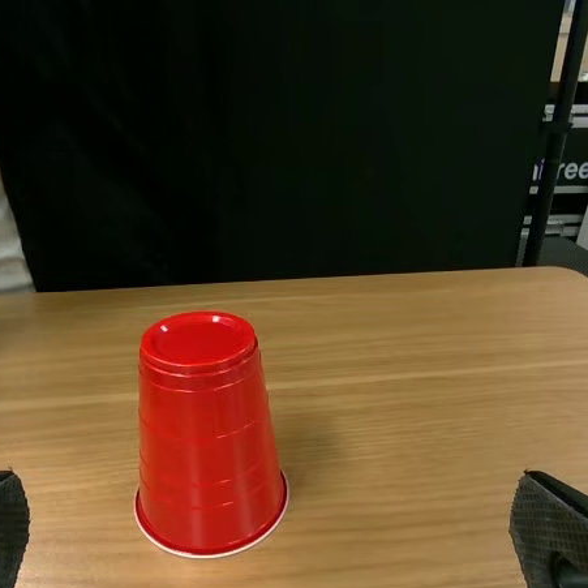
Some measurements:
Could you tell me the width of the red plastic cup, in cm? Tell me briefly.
It measures about 7.3 cm.

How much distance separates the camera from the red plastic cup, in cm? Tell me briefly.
That's 26.8 cm.

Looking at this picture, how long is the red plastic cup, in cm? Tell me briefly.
13.6 cm end to end.

